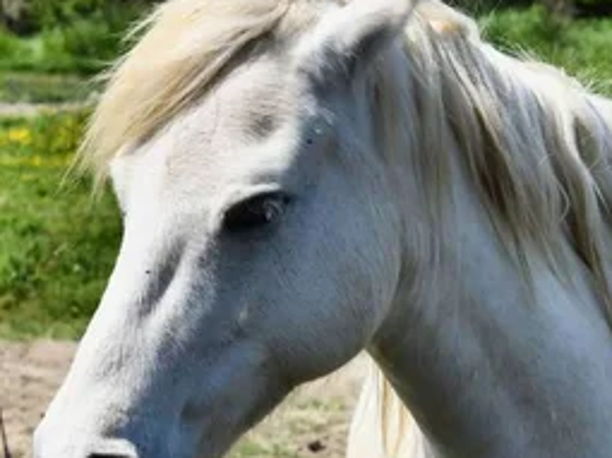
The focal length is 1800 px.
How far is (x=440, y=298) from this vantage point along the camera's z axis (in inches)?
108

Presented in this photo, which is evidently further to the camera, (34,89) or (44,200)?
(34,89)

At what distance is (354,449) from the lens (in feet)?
12.0

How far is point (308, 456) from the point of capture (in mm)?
7038

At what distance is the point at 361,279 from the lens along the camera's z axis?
2554 millimetres

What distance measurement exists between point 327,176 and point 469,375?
0.43 m

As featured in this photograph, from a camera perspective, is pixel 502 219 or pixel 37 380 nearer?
pixel 502 219

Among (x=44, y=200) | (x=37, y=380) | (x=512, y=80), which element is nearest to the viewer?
(x=512, y=80)

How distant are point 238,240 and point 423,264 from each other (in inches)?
13.6

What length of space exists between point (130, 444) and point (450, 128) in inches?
29.4

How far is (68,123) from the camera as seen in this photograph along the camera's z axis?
13617mm

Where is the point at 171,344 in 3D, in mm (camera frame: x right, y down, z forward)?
(-179, 154, 2422)

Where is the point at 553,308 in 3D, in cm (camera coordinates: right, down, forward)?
(39, 13, 288)

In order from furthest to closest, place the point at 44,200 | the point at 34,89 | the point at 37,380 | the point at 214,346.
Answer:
the point at 34,89 > the point at 44,200 > the point at 37,380 > the point at 214,346

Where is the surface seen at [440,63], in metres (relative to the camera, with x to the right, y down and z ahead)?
(0.21, -0.25, 2.74)

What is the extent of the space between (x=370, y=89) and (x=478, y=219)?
0.99 ft

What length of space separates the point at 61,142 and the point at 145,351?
36.4 feet

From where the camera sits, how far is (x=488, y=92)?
281 centimetres

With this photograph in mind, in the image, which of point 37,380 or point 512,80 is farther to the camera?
point 37,380

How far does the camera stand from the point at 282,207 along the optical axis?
2500 millimetres

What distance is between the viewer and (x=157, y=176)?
2500mm

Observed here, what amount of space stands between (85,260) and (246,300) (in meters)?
7.29

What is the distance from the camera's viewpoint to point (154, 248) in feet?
8.04
